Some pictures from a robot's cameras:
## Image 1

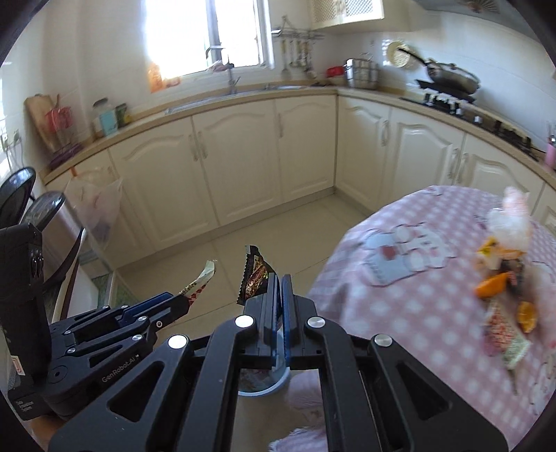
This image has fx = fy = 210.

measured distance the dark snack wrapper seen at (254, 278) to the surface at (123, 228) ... 114.2 centimetres.
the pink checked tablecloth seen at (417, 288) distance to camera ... 16.3 centimetres.
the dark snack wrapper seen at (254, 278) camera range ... 16.2 centimetres.
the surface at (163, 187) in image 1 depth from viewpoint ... 96.1 centimetres.
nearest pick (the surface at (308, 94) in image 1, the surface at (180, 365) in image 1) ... The surface at (180, 365) in image 1.
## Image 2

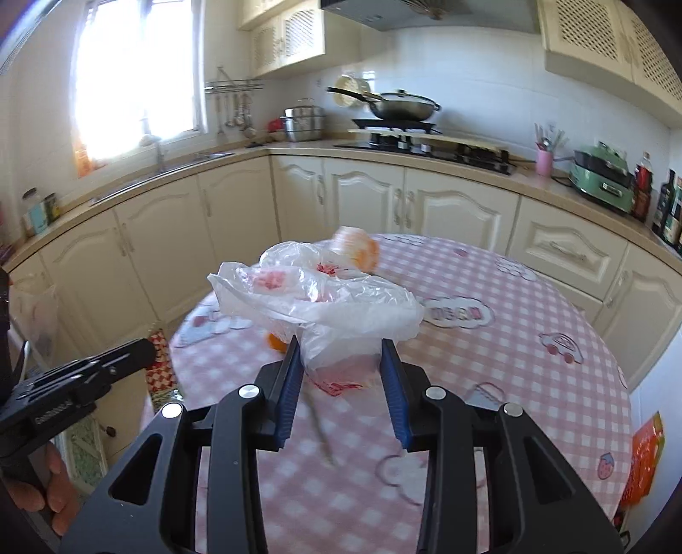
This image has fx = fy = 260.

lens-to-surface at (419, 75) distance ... 106.5 centimetres.
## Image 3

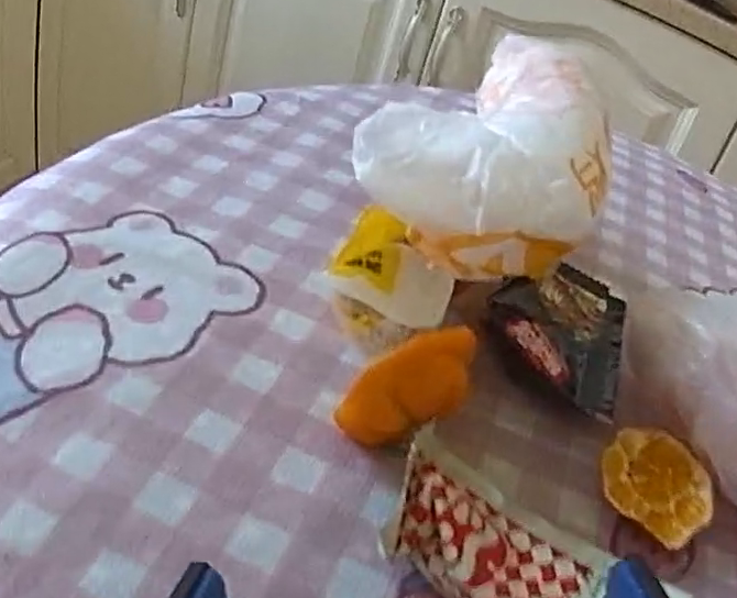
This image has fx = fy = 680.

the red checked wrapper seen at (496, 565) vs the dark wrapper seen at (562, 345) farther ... The dark wrapper.
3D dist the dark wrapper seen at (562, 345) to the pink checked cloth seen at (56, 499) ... 14.9 centimetres.
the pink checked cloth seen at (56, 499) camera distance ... 13.9 centimetres.
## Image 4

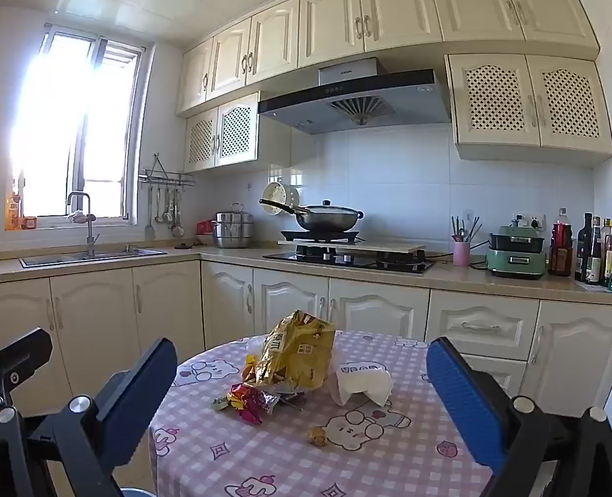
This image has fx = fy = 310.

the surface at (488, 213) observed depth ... 135.1 centimetres.
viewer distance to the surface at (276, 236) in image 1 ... 127.9 centimetres.
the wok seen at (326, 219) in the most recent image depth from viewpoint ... 148.4 centimetres.
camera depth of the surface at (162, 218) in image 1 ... 104.9 centimetres.
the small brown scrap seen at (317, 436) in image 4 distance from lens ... 32.3 centimetres.
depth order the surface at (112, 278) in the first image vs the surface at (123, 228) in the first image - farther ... The surface at (123, 228) in the first image.
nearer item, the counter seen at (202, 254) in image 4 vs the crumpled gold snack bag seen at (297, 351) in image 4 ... The crumpled gold snack bag.
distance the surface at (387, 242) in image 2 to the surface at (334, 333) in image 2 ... 35.5 centimetres.
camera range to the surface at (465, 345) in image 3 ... 16.2 centimetres.
